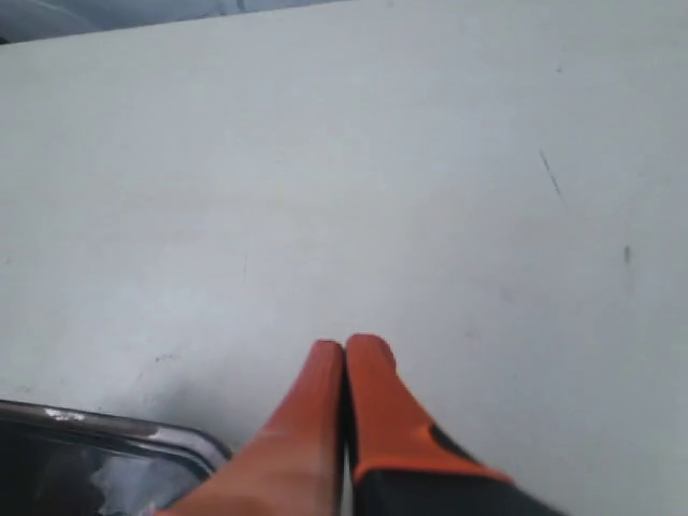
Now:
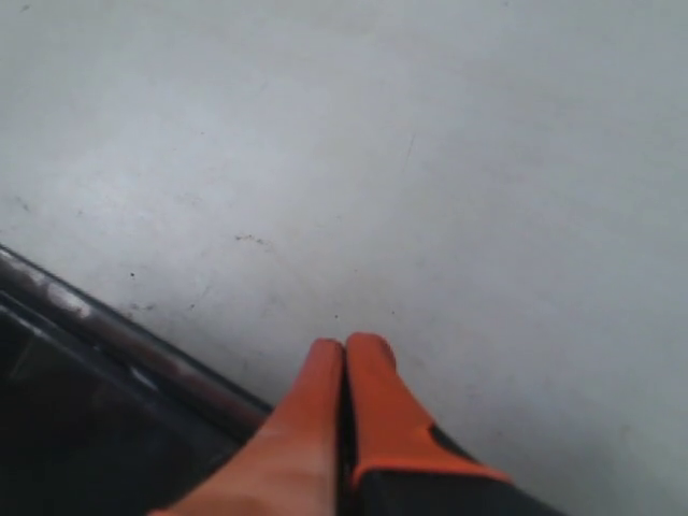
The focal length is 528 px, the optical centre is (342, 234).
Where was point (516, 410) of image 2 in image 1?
hidden
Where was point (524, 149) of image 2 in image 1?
[295, 245]
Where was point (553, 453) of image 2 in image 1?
hidden
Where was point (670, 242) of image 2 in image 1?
[378, 268]
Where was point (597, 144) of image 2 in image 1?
[330, 228]
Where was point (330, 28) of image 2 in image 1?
[177, 214]
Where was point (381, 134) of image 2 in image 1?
[217, 265]
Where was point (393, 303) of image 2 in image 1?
[244, 363]
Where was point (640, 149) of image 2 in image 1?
[352, 222]
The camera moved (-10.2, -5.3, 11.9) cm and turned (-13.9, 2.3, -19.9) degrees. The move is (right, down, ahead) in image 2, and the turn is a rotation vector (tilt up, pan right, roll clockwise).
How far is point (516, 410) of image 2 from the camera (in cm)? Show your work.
Match in image 1: hidden, so can't triangulate
Depth ≈ 18.6 cm
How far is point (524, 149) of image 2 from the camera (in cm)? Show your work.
Match in image 1: (295, 245)
Lens distortion: small
Corrected for the turn = (295, 245) rotated by (13.9, -2.3, 19.9) degrees = (294, 96)
Disparity in x = 294 - 524 = -230 px
Pixels from centre = 294 - 342 = -48 px
Depth = (focal length × move right - pixels from centre × move ahead) / disparity = (528 × (-10.2) - (-48) × 11.9) / (-230) = (-5385.6 - (-571.2)) / (-230) = -4814.4 / (-230) = 20.9 cm
